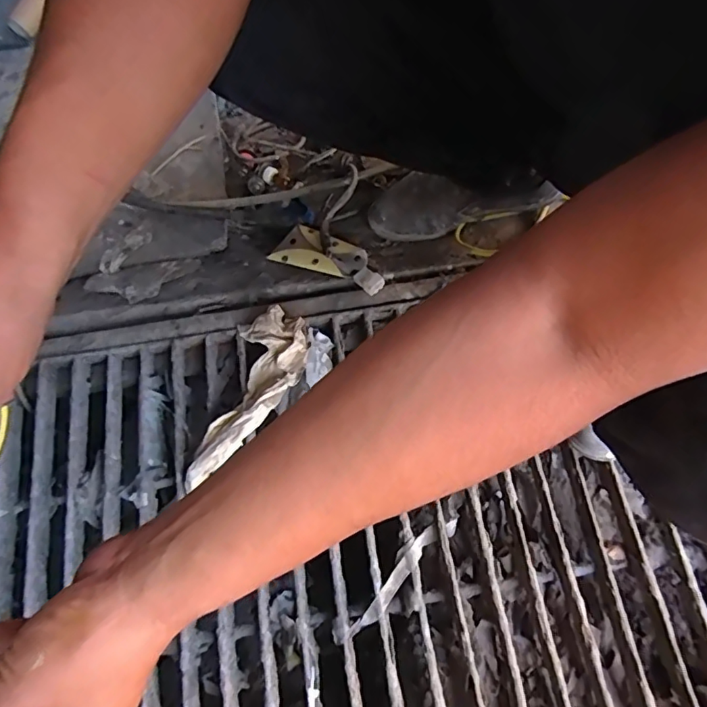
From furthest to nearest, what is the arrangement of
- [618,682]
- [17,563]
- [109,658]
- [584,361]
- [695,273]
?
1. [17,563]
2. [618,682]
3. [109,658]
4. [584,361]
5. [695,273]

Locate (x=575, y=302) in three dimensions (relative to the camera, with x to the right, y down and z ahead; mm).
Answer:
(94, -22, 211)

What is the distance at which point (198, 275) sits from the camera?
0.724 metres

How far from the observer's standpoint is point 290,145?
2.564ft

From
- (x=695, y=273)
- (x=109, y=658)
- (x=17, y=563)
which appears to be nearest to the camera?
(x=695, y=273)

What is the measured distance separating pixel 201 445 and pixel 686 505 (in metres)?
0.505

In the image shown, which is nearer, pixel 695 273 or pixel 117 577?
pixel 695 273

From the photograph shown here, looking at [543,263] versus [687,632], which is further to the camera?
[687,632]

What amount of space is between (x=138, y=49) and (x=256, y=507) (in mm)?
249

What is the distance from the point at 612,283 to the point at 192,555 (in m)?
0.229

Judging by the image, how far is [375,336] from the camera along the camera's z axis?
0.889 ft

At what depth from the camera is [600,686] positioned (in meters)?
0.509

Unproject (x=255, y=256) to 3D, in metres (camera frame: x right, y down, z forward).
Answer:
(-0.145, -0.144, 0.754)

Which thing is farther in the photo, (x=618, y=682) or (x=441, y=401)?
(x=618, y=682)

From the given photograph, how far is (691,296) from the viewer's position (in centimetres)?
17.6

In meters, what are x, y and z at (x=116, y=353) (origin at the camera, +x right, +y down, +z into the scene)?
(-0.308, 0.000, 0.665)

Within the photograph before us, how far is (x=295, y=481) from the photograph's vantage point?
0.814ft

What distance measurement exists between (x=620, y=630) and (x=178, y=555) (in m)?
0.498

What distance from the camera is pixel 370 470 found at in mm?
238

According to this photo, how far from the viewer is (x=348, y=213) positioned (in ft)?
2.476

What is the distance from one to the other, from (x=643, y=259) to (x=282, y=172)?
0.695m

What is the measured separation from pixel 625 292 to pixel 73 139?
277 millimetres

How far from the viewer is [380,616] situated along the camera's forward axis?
0.540m
